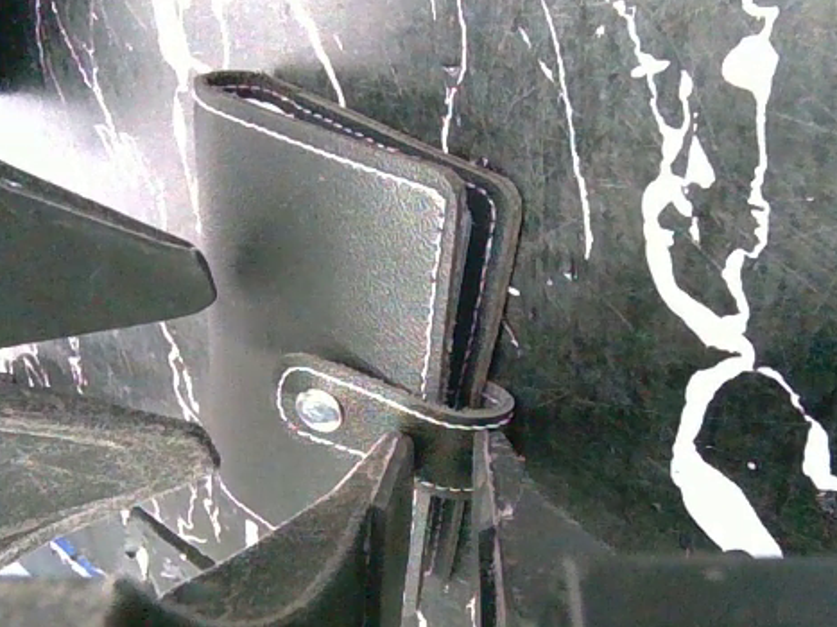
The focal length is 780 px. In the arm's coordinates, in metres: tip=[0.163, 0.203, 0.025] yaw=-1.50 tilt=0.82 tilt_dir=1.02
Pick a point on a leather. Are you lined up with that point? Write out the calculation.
Leather: pixel (359, 226)
Going straight down, the gripper lands at: (438, 447)
Offset right in the image ≈ -0.015 m
Offset up in the image ≈ 0.042 m
Image right, in the arm's axes = (cos(yaw), sin(yaw)) = (cos(-1.50), sin(-1.50)) = (0.071, -0.997)
Image up, in the arm's axes = (-sin(yaw), cos(yaw)) = (0.997, 0.071)
Move = offset right · image right + offset up · image up = -0.015 · (0.071, -0.997) + 0.042 · (0.997, 0.071) = (0.041, 0.018) m
Target = tip + move = (0.163, 0.203) + (0.041, 0.018) = (0.204, 0.221) m
Distance to move = √(0.041² + 0.018²) = 0.045 m
Lined up (within 0.02 m)? 0.045 ≥ 0.02, so no
